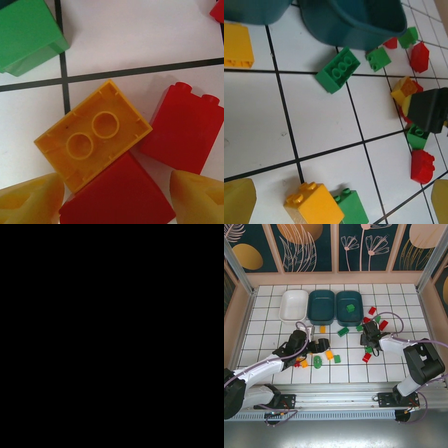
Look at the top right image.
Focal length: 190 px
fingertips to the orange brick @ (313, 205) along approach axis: 2 inches.
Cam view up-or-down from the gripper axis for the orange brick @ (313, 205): Down.
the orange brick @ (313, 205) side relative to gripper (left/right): Left.
